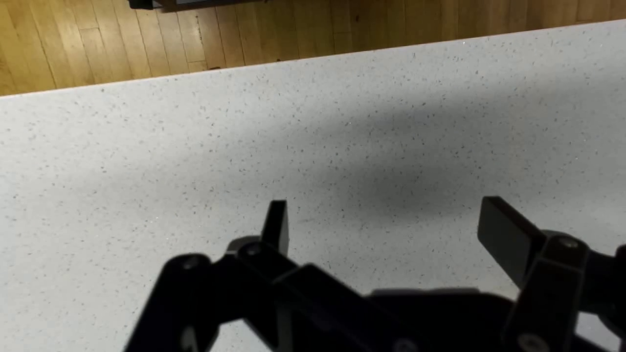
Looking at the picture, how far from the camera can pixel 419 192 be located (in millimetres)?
376

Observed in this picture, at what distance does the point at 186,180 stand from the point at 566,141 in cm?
39.2

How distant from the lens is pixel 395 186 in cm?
37.1

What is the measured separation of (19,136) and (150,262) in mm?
165

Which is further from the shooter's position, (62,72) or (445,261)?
(62,72)

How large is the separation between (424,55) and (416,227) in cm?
17.8

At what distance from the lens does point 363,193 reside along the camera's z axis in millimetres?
370

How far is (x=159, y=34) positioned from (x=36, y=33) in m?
0.357

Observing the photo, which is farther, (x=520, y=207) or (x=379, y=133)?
(x=520, y=207)

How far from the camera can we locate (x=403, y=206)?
1.244 feet

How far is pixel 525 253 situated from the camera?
121 mm

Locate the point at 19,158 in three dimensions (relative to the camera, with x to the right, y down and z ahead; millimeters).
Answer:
(-271, -12, 326)

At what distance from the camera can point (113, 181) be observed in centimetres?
34.1

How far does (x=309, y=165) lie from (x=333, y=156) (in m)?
0.026

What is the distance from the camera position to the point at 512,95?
1.158 feet

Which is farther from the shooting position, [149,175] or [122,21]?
[122,21]

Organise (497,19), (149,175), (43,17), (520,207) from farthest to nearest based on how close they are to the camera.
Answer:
(497,19) > (43,17) > (520,207) > (149,175)

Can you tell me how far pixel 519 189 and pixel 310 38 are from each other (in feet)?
3.084

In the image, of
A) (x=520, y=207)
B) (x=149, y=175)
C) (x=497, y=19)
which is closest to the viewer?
(x=149, y=175)

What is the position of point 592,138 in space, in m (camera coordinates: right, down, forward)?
(0.291, -0.036, 0.376)

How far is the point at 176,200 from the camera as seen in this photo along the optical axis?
353mm

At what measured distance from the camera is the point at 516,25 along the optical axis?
1.225 m

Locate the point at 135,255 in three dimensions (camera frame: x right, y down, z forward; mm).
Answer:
(-186, 86, 366)
